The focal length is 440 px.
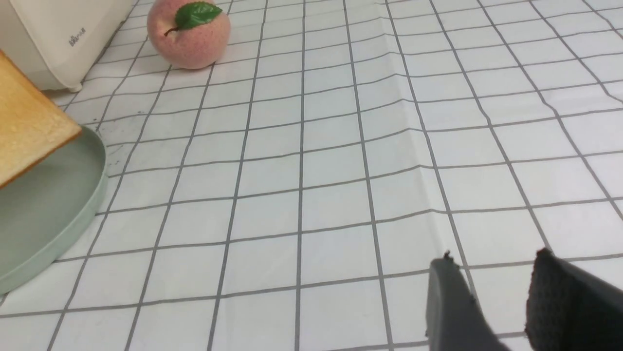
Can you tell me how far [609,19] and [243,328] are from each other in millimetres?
402

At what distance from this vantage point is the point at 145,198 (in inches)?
12.69

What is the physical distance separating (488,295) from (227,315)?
13.9 centimetres

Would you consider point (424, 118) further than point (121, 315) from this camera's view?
Yes

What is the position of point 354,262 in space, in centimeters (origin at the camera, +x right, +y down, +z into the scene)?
(1.9, 4.5, 25.4)

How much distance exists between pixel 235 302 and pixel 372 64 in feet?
0.835

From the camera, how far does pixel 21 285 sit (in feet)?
0.927

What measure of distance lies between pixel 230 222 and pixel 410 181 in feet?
0.399

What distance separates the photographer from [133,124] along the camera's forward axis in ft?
1.302

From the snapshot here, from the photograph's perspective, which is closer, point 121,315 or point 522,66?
point 121,315

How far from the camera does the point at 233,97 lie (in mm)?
403

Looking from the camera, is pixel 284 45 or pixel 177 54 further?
pixel 284 45

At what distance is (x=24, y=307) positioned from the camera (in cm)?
27.0

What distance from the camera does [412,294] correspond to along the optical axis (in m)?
0.234

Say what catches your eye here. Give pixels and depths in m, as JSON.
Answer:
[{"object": "checkered table", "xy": [340, 146], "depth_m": 0.329}]

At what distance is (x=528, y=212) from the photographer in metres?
0.259

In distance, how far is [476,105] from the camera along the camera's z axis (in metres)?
0.338

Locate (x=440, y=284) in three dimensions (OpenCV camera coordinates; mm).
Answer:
(26, 22, 96)
